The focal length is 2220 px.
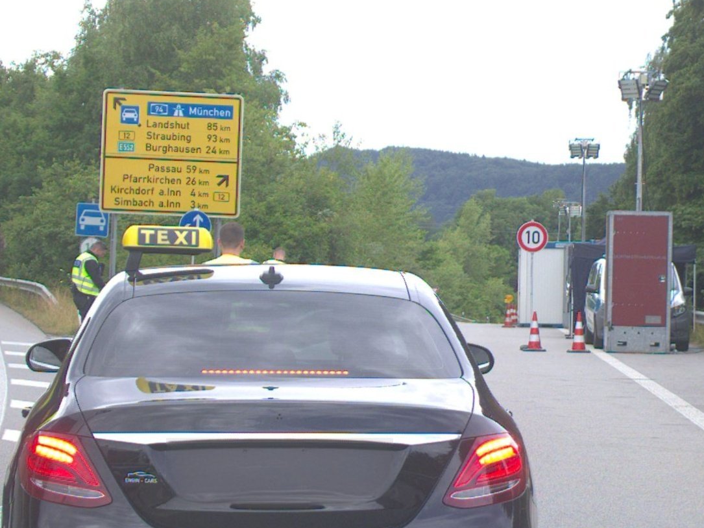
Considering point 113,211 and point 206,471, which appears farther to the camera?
point 113,211

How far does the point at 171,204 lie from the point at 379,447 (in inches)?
1823

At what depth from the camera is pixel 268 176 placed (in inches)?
2473

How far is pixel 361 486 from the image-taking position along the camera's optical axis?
6954 mm

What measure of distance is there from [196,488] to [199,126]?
153ft

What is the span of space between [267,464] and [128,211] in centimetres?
5081

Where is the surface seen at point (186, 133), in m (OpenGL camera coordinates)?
(-3.93, 3.09, -52.98)

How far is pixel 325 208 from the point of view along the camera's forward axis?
6411cm

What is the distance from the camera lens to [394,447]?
273 inches

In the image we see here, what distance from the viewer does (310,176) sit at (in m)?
62.9

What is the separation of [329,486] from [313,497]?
0.14 metres

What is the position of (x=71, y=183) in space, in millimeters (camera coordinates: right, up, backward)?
(-9126, 2583, -72744)

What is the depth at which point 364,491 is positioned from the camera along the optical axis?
7059 mm

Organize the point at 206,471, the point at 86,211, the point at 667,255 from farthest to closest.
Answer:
the point at 86,211
the point at 667,255
the point at 206,471

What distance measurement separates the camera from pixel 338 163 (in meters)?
72.3

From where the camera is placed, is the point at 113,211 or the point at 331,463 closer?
the point at 331,463

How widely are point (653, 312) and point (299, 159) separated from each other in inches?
966

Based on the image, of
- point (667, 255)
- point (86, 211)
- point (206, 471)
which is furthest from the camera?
point (86, 211)

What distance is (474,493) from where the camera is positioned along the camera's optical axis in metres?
7.03

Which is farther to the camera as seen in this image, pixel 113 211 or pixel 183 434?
pixel 113 211

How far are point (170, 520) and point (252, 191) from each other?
46.3 metres

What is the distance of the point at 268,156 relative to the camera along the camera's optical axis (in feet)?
207

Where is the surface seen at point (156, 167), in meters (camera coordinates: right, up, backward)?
(-4.63, 2.26, -52.92)
